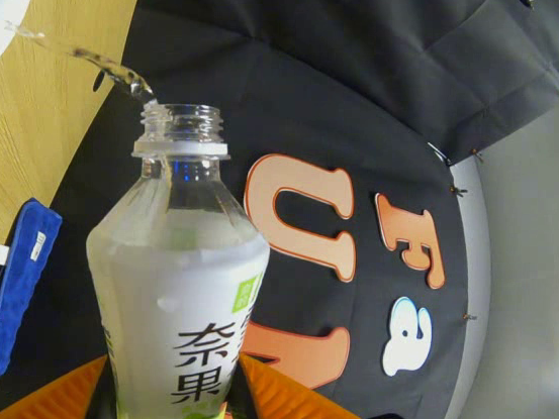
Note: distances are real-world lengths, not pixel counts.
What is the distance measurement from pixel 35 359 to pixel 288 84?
0.893m

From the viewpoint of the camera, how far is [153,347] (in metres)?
0.077

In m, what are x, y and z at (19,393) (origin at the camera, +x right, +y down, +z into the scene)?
(-0.373, 0.344, 0.307)

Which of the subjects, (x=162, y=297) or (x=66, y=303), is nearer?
(x=162, y=297)

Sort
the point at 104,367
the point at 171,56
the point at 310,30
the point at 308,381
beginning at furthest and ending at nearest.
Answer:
the point at 310,30 → the point at 171,56 → the point at 308,381 → the point at 104,367

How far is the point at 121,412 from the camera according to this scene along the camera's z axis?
0.093 meters

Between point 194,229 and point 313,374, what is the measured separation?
0.599 metres

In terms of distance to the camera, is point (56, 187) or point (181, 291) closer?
point (181, 291)

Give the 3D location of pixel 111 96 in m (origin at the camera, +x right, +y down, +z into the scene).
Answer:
(-0.345, -0.287, 0.594)

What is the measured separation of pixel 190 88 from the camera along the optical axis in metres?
0.660

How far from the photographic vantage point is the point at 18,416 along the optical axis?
5.3 cm

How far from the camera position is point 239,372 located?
113 millimetres

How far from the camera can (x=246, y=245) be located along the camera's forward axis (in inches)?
3.29

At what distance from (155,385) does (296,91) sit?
2.800 feet

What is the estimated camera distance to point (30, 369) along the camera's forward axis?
0.334 meters

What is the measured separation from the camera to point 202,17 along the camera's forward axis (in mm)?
691

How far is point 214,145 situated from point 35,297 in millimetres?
500
